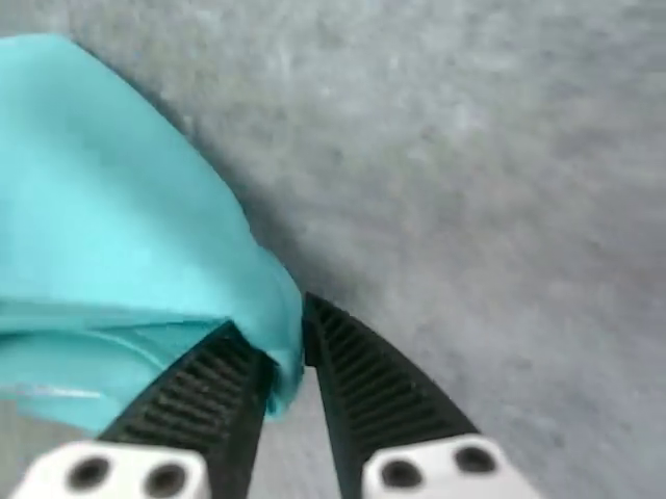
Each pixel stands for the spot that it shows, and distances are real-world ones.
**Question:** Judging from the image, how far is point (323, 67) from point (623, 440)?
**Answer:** 14.3 centimeters.

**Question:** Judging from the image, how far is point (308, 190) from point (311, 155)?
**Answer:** 1.0 centimeters.

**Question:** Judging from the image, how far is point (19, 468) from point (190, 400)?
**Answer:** 13.7 centimeters.

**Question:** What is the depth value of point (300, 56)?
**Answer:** 11.5 centimeters.

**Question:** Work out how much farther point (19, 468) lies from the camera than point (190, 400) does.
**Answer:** 8.7 centimeters.

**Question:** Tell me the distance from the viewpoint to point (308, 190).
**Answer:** 12.7 centimeters.

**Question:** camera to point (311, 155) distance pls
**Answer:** 12.3 centimeters.

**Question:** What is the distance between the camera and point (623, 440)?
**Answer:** 14.7 centimeters.

